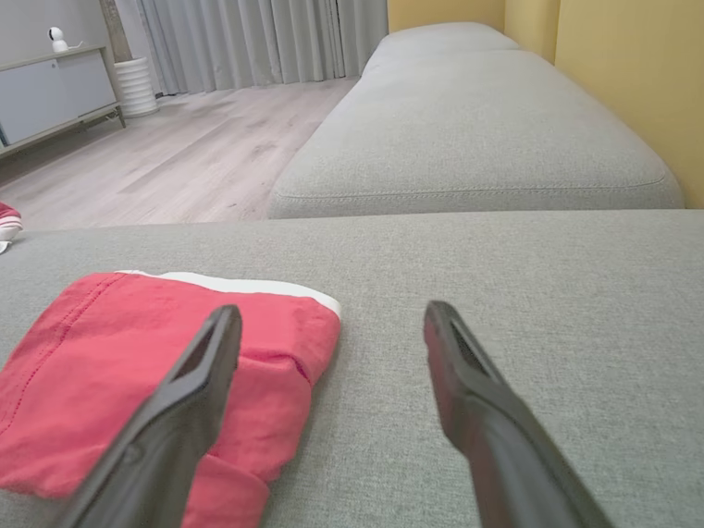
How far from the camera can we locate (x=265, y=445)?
18.9cm

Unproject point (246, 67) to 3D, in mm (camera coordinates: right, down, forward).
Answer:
(-863, -1599, 3718)

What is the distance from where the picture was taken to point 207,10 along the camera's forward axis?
354.2 centimetres

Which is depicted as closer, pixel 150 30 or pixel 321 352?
pixel 321 352

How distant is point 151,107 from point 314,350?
3.526m

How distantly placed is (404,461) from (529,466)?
0.501 ft

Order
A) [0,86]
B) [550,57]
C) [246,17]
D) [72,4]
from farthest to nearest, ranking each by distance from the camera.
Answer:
[246,17] > [72,4] > [0,86] > [550,57]

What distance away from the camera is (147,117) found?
10.278 feet

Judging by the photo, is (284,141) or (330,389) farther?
(284,141)

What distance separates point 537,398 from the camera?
0.749 ft

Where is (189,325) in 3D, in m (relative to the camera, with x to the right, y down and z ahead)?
(-0.090, 0.034, 0.247)

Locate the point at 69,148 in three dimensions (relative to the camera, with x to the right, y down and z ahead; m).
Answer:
(-1.685, -0.692, 2.632)

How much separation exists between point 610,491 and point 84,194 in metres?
2.072

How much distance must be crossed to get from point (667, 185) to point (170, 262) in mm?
582

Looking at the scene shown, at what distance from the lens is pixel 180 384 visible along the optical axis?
3.21 inches

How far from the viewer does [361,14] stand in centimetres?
340.6

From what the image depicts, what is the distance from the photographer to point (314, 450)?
0.213 meters

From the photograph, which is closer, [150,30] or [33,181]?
[33,181]

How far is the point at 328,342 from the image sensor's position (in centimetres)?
25.2

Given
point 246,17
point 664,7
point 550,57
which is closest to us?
point 664,7

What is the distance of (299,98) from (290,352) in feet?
10.131

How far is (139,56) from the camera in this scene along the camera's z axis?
11.130 feet
